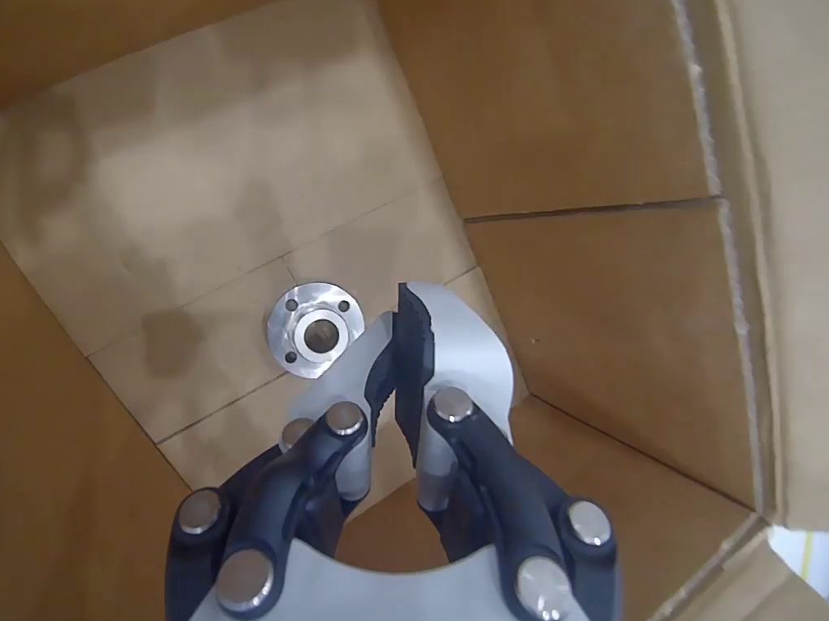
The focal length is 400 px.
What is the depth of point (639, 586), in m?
0.160
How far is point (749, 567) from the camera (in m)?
0.155
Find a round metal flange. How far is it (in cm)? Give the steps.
Position in the image: (313, 324)
Edge pixels: (275, 360), (345, 291)
Size in pixels = sqrt((345 - 275)**2 + (360 - 291)**2) = 98 px
Real size ~ 5.5 cm
Depth = focal length * real size / size in pixels = 400 * 5.5 / 98 = 22.4 cm
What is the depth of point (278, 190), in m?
0.213
